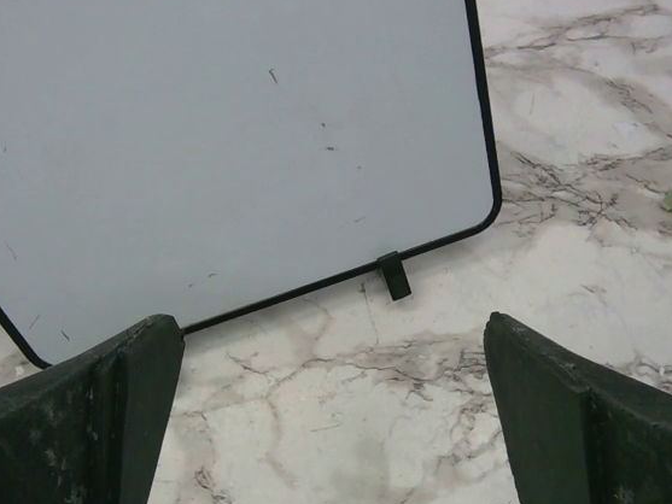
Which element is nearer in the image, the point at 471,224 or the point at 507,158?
the point at 471,224

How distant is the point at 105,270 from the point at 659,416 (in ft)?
0.924

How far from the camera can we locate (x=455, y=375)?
0.314 meters

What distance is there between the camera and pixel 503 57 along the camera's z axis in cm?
42.2

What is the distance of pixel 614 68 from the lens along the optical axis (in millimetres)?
406

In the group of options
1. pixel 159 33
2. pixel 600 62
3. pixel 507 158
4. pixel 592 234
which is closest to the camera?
pixel 159 33

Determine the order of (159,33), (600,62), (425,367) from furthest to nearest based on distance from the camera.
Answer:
(600,62)
(425,367)
(159,33)

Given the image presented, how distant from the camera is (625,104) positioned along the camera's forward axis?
1.277 ft

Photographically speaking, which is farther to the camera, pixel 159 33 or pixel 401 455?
pixel 401 455

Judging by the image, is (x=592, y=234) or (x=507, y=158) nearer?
(x=592, y=234)

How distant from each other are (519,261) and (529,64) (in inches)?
6.93

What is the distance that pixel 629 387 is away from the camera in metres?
0.086

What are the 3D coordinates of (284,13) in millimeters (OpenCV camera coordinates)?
(-25, -113, 251)

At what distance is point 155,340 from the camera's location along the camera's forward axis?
0.126 meters

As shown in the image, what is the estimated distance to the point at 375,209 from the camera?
0.306 meters

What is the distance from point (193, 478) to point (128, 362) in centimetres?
22.5

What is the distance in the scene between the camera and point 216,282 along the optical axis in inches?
12.15

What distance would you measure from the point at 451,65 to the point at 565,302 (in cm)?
16.3

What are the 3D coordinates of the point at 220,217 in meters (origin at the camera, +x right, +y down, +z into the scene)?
(-0.064, -0.019, 0.291)

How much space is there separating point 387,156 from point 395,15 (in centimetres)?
7.2

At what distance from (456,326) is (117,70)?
23.6cm

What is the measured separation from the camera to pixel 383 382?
317 mm

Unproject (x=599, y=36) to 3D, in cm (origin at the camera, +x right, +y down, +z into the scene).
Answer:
(21.5, -17.6, 42.2)
